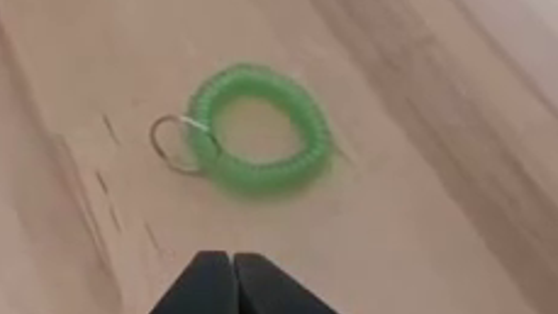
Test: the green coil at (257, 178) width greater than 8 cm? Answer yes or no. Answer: no
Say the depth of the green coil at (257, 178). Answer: 26.2 cm
